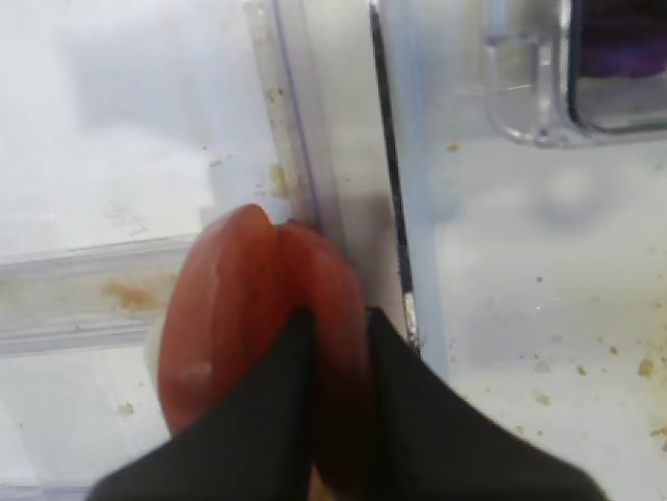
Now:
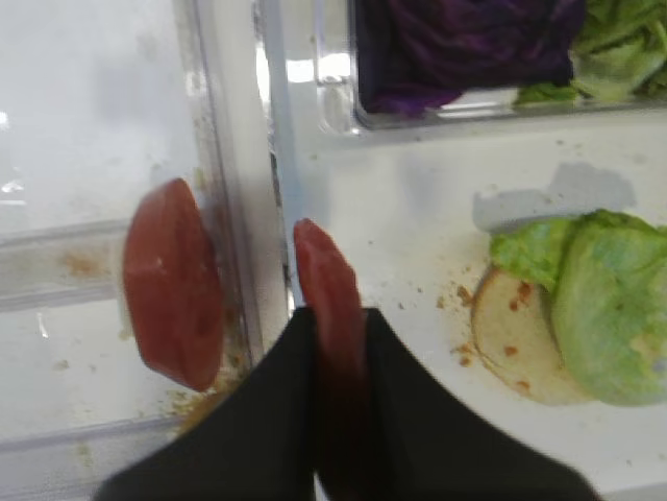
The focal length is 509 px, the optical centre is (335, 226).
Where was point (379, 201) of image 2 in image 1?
[560, 215]
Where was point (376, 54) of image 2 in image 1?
out of view
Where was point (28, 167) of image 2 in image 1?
[49, 169]
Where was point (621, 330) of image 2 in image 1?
out of view
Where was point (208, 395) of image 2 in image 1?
hidden
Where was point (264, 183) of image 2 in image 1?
[376, 192]
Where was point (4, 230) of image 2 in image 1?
[32, 251]
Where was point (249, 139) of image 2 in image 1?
[352, 122]
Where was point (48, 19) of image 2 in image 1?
out of view
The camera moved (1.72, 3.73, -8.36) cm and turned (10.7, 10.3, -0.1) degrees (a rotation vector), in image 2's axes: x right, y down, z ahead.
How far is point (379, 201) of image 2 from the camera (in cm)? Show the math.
Same point in image 1: (560, 215)
Lens distortion: small
Corrected for the turn = (560, 215) rotated by (-10.7, -10.3, 0.1) degrees = (460, 309)
Shift in y = 309 - 201 = 108 px
Pixels from centre = 309 - 226 = 83 px
Depth = (focal length * move down - pixels from centre * move ahead) / shift = (509 * 3.73 - 83 * (-8.36)) / 108 = (1898.57 - (-693.88)) / 108 = 2592.45 / 108 = 24.0 cm
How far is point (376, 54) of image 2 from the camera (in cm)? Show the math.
Same point in image 1: out of view, so can't triangulate
Depth by eye ≈ 21.8 cm
